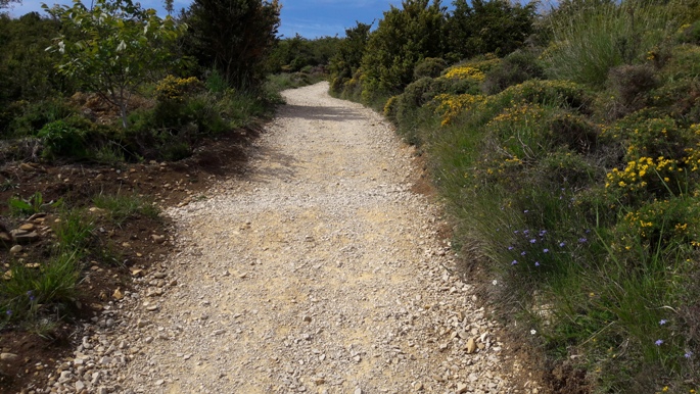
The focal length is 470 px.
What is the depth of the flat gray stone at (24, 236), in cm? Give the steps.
Edges: (12, 236), (40, 238)
Physical span ≈ 23.9 cm
Apparent span = sqrt((40 - 12)^2 + (238 - 236)^2) = 28 px
Depth = focal length * physical span / apparent span = 470 * 23.9 / 28 = 401.2 cm
